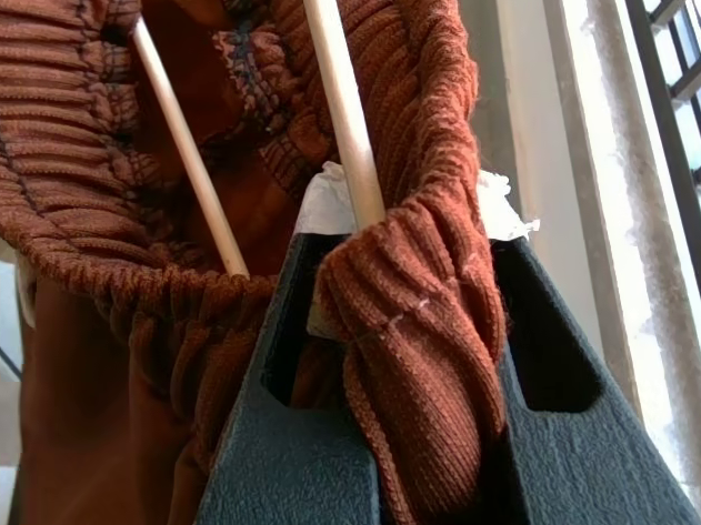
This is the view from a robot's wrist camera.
Which sits in front relative to the camera, pixel 496,40 or pixel 699,172? Tell me briefly.
=> Looks like pixel 699,172.
camera to pixel 561,184 distance pls
Give it in centimeters. Tell me briefly.
=> Somewhere near 94.3 cm.
From this vantage point, how far off is pixel 692,229 in centimeters? Answer in a sentence.
=> Pixel 692,229 sits about 80.7 cm away.
Can you tell if pixel 691,112 is more than 200 cm away from the camera?
=> No
Compute the depth of pixel 571,241 in camera coordinates. Give it in centimeters. Tell me briefly.
=> Depth: 89.7 cm.
How far does the camera sit from pixel 680,129 in centimeters? Tell me briefly.
=> 85.7 cm.
Find the real distance, not the image one, between pixel 496,40 and pixel 699,172. Give it in centimeters. Tell me briefly.
=> roughly 54.2 cm
